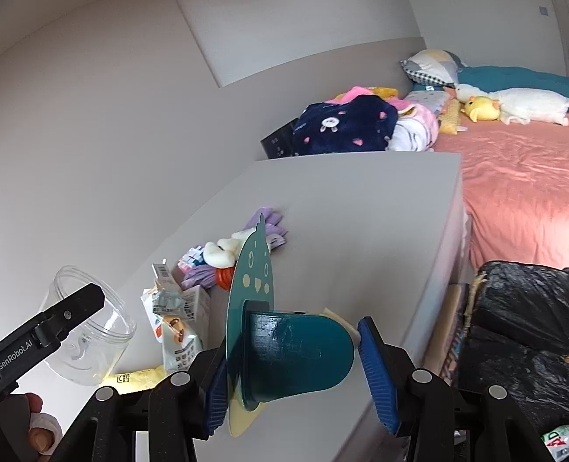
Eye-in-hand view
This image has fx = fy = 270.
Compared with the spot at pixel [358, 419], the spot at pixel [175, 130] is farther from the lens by 36.9 centimetres.
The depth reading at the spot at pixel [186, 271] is 32.2 centimetres.
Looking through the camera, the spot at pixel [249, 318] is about 10.4 centimetres away.
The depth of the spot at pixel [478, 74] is 117.1 centimetres.
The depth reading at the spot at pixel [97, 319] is 14.3 centimetres.
